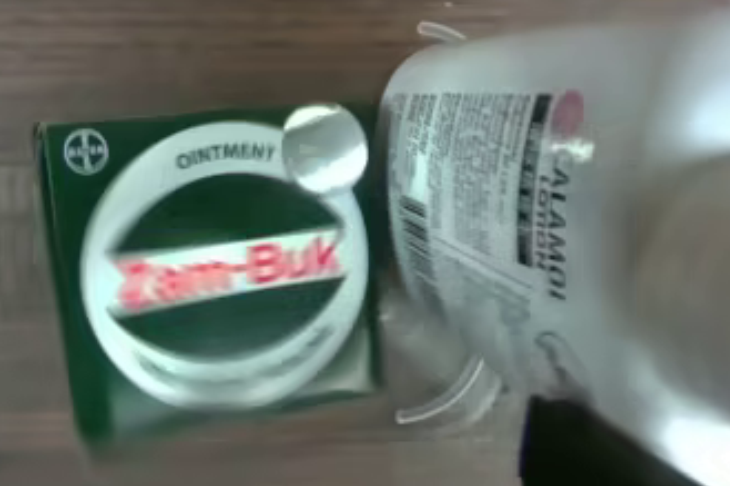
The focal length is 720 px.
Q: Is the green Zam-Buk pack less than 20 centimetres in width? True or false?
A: True
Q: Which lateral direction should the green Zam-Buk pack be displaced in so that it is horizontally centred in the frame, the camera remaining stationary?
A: Right
